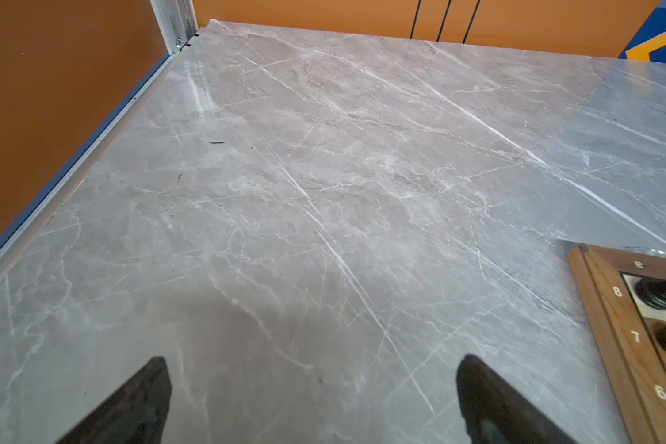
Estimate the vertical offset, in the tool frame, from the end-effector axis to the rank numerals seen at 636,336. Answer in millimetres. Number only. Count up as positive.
-46
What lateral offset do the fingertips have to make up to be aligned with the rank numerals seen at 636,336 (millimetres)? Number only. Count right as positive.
178
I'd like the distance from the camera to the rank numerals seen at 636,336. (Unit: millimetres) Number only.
163
